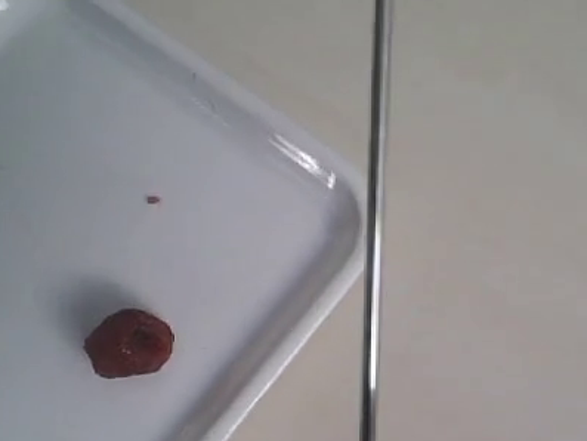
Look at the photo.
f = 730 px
Is the date more than 5 cm in width?

No

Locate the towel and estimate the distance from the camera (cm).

Not in this picture

